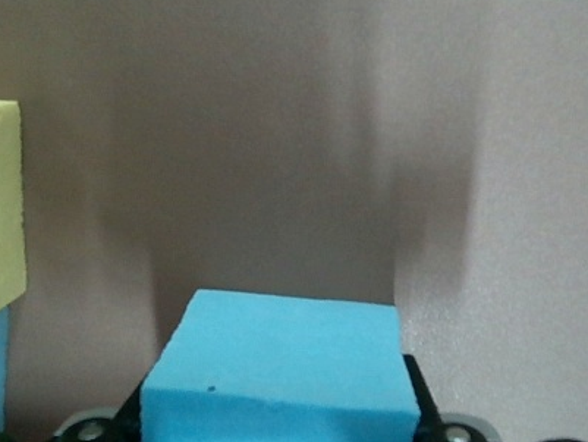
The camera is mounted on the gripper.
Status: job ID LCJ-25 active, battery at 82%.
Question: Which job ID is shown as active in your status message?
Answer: LCJ-25

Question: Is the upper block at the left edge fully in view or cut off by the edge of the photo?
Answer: It is cut off by the edge of the photo.

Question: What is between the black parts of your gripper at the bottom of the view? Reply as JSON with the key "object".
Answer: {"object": "light blue block"}

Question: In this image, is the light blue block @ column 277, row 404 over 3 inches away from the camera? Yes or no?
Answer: Yes.

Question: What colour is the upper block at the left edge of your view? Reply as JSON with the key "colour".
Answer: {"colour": "yellow"}

